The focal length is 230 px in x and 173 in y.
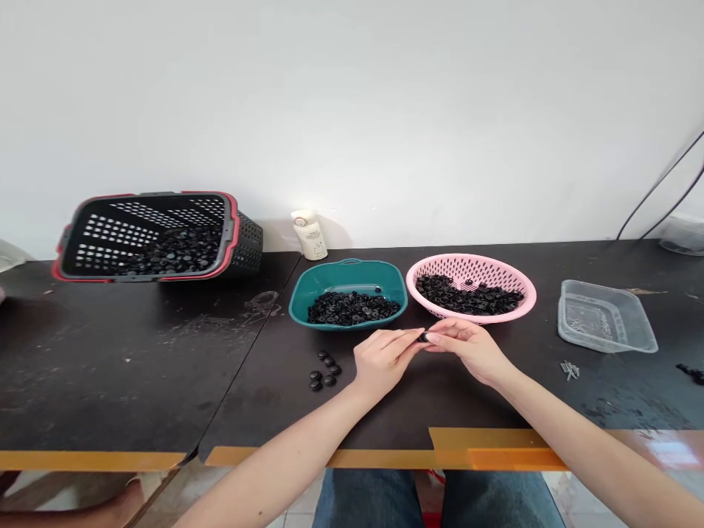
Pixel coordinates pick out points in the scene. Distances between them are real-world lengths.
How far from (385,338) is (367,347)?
0.03 metres

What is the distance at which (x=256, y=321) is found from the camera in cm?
51.6

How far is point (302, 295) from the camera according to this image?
478 millimetres

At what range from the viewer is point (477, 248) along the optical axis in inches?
26.94

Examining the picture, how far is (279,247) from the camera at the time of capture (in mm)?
744

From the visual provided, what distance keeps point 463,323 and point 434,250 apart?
451mm

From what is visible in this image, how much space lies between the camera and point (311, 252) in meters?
0.68

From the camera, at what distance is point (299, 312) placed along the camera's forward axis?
450 mm

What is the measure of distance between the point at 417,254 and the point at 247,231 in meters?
0.49

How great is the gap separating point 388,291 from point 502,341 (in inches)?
10.06

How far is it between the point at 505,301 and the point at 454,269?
152 millimetres

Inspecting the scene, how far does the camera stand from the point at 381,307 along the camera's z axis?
45.8 centimetres

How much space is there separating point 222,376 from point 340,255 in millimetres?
477

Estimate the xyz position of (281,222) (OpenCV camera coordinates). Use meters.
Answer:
(-0.211, -0.165, 0.734)

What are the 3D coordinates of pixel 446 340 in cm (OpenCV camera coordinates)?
(12.2, 13.1, 29.0)

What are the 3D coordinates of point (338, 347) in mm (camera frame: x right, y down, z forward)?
(-24, 203, 430)

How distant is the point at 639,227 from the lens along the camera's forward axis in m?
0.60

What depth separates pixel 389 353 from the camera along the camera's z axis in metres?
0.30
